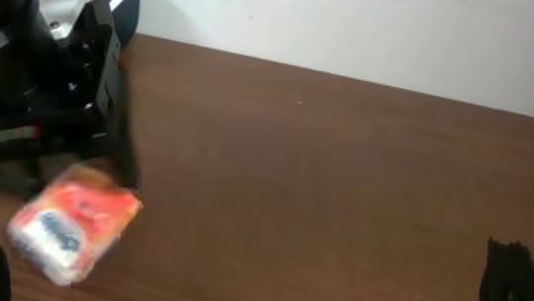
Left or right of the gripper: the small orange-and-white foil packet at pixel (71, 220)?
left

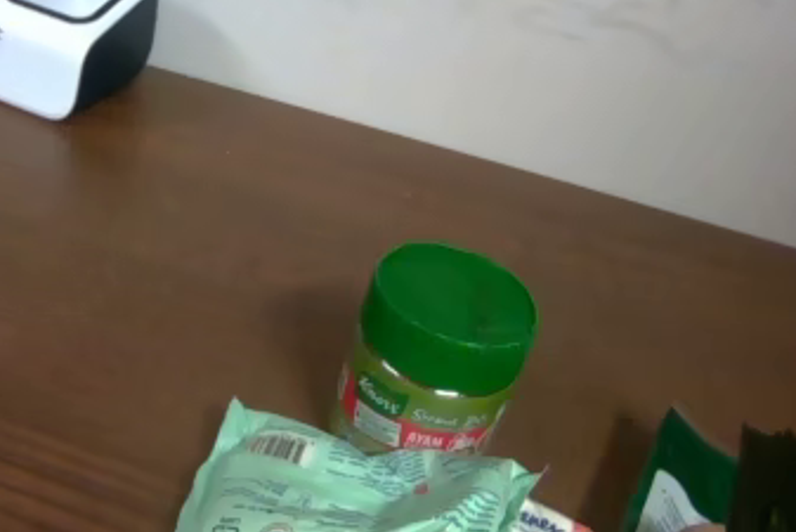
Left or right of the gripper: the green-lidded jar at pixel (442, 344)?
right

